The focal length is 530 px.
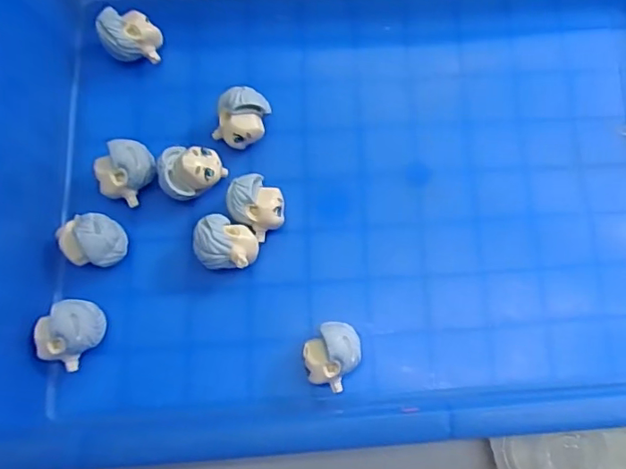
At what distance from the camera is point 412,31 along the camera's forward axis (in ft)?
0.94

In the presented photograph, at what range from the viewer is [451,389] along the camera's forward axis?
0.755ft

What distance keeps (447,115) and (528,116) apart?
4.3cm

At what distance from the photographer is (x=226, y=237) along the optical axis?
0.803ft

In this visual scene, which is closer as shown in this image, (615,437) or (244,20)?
(615,437)

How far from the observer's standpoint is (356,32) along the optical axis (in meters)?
0.29

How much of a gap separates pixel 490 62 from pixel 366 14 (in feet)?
0.24

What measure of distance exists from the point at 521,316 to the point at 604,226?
62 mm

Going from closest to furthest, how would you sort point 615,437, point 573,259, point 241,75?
point 615,437 → point 573,259 → point 241,75

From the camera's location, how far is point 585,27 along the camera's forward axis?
27.0 cm

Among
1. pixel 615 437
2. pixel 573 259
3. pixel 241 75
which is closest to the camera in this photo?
pixel 615 437

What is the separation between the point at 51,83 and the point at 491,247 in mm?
226

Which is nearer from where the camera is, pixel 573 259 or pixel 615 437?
pixel 615 437

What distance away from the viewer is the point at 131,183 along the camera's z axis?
26.5cm

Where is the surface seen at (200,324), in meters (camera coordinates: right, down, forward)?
(-0.049, 0.043, 0.258)

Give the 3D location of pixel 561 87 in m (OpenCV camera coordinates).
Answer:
(0.132, -0.078, 0.263)

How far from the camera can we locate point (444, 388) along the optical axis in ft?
0.76

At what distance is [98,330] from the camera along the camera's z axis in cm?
24.8

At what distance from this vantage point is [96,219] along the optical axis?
0.25 metres

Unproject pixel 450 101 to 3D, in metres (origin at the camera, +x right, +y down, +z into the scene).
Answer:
(0.073, -0.070, 0.271)

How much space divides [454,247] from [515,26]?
0.13 meters

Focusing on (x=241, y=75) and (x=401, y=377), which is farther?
(x=241, y=75)

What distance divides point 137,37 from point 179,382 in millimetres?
168
